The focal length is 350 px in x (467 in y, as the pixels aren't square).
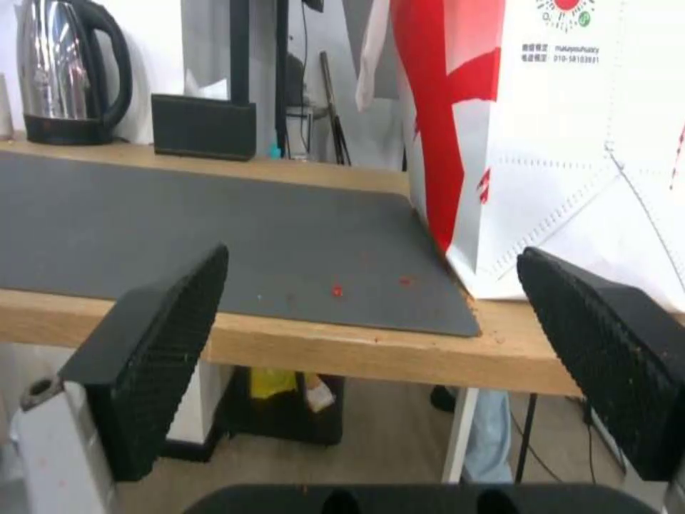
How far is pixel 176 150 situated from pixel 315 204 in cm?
42.0

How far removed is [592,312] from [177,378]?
104mm

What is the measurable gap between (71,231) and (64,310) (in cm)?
15.1

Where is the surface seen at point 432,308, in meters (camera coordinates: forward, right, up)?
(0.269, 0.070, -0.032)

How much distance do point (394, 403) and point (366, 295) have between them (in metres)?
1.272

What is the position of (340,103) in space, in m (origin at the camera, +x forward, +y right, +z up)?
(2.702, -0.028, 0.896)

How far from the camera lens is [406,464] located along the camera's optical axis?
121.3 cm

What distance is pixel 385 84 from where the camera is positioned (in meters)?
1.748

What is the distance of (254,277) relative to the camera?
294mm

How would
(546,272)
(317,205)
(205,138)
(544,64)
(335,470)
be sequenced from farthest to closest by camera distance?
(335,470), (205,138), (317,205), (544,64), (546,272)

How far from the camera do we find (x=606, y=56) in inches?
10.10

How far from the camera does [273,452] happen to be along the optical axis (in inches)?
46.43

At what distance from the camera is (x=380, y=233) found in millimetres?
422

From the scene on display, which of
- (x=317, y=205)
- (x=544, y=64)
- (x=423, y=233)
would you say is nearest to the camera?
(x=544, y=64)

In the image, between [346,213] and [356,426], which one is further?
[356,426]

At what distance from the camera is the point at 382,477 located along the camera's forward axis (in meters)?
1.150

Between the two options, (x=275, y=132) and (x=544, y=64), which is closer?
(x=544, y=64)

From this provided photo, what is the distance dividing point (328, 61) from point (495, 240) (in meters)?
2.539

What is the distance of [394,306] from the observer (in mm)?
268

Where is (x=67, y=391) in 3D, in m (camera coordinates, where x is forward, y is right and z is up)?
(0.061, -0.050, -0.019)

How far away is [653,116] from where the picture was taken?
10.16 inches

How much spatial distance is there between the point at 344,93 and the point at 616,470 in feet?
7.683

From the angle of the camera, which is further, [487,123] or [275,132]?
[275,132]
